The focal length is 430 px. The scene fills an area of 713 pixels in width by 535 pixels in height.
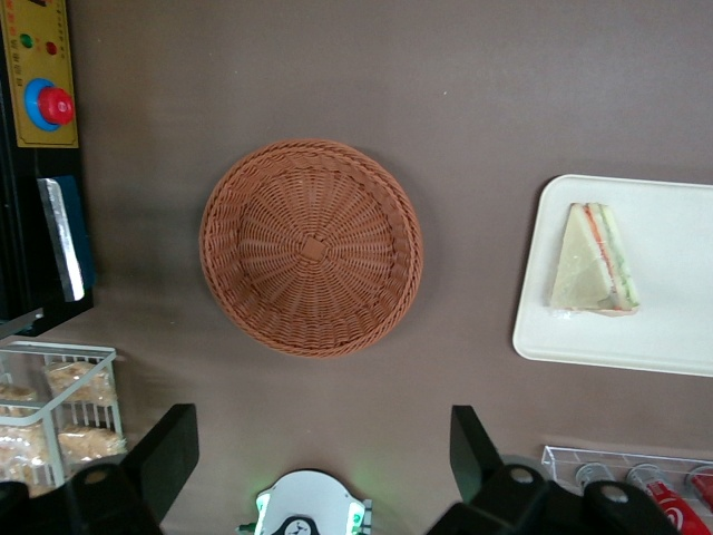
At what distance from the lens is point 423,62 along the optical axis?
53.1 cm

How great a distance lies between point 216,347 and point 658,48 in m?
0.712

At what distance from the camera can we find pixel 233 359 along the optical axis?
68.4cm

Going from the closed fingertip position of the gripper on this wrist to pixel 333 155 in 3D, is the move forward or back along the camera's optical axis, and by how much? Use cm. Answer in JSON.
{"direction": "forward", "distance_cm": 35.6}

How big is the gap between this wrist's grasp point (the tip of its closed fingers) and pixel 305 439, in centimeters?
60.6

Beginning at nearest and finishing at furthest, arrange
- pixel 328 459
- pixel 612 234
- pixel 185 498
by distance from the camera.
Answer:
pixel 612 234
pixel 328 459
pixel 185 498

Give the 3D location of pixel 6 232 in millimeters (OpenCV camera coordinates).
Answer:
(-403, -47, 491)

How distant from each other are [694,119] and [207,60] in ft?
2.002

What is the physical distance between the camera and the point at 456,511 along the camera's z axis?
85 mm

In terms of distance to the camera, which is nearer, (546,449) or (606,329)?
(606,329)

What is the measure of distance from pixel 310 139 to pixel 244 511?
664 mm

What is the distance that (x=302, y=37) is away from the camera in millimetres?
533

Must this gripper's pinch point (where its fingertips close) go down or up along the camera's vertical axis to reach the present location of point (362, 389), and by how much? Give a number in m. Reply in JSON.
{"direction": "down", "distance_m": 0.131}

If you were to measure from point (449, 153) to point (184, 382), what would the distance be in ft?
1.787

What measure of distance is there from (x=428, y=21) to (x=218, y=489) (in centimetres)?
80.7

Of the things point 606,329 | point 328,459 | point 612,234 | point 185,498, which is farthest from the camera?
point 185,498

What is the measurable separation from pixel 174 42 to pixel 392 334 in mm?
491

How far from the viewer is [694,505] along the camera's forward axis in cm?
65.0

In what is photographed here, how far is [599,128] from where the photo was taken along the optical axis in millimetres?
537

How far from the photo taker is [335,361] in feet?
2.198

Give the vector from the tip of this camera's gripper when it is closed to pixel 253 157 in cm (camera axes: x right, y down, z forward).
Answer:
(-11.8, -19.4, 36.6)

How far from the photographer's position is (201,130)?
57.8cm

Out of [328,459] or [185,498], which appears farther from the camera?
[185,498]

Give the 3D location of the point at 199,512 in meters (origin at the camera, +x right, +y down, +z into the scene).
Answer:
(-0.293, 0.439, 0.789)

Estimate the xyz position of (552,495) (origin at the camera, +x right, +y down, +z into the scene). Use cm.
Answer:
(4.5, 5.2, 10.1)

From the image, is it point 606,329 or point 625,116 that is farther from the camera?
point 606,329

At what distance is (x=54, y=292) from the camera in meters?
0.559
